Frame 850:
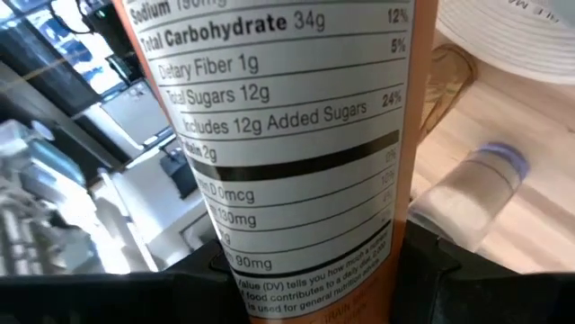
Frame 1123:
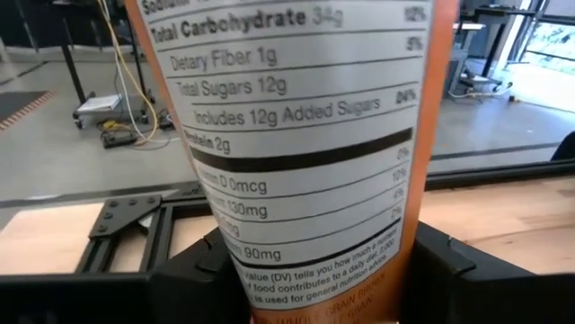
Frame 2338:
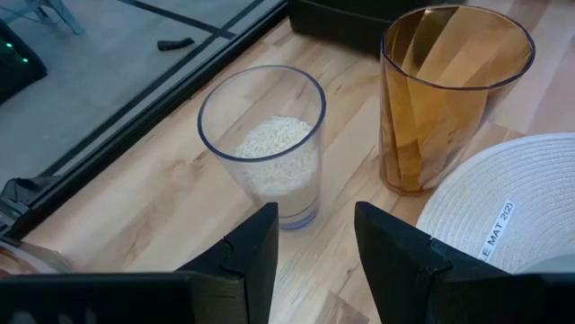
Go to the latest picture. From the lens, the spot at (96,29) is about 8 feet away.
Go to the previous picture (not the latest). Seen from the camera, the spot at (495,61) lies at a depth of 14 feet.
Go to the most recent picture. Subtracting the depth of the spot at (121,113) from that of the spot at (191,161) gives -5 feet.
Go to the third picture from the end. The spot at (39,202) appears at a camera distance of 10 feet.
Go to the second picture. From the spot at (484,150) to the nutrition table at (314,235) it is 10 feet.
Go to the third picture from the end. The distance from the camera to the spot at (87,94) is 10 feet.
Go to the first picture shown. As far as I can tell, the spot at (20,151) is 10 feet from the camera.
